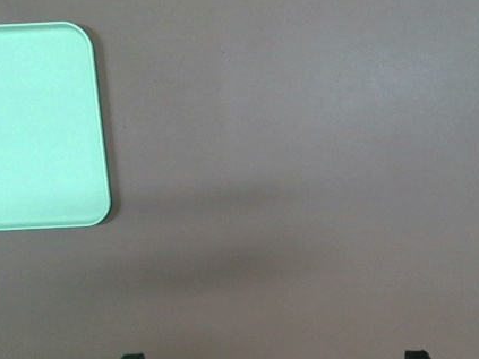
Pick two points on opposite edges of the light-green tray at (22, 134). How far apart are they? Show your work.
True size ~ 26.7 cm
Edges: (16, 24), (26, 227)
Apparent size = sqrt((26 - 16)**2 + (227 - 24)**2) = 203 px
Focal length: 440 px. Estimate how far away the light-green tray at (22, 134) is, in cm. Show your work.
Depth = focal length * true size / apparent size = 440 * 26.7 / 203 = 57.9 cm
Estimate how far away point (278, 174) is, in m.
0.590
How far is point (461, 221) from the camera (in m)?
0.600
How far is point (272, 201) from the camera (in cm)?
59.6
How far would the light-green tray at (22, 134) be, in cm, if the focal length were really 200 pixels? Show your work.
Depth = focal length * true size / apparent size = 200 * 26.7 / 203 = 26.3 cm
